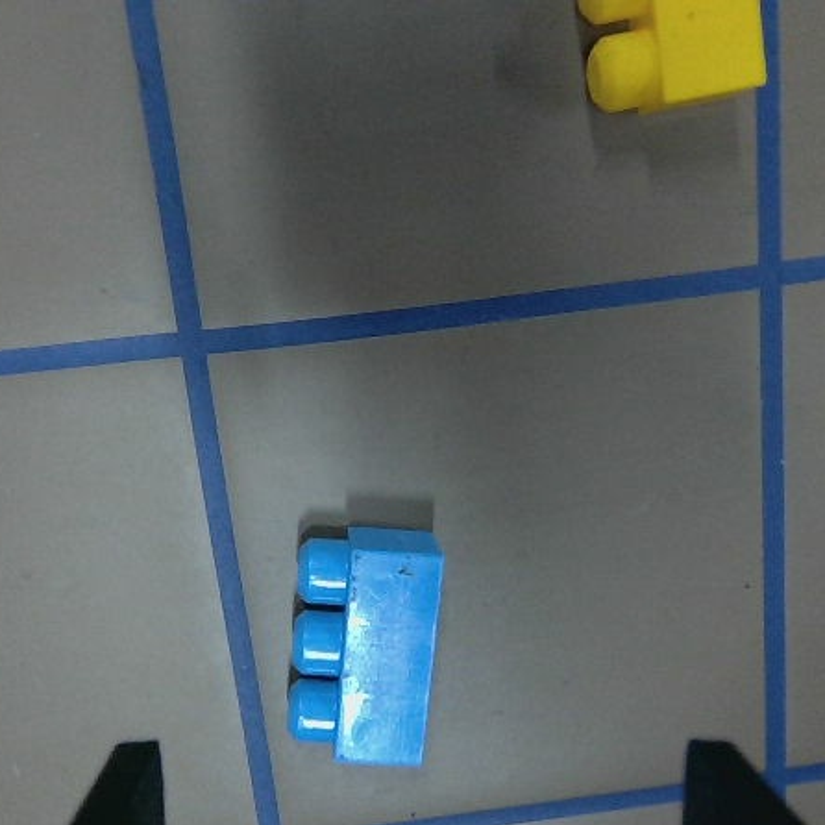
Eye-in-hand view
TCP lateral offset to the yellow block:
9.8 centimetres to the right
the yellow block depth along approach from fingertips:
16.0 centimetres
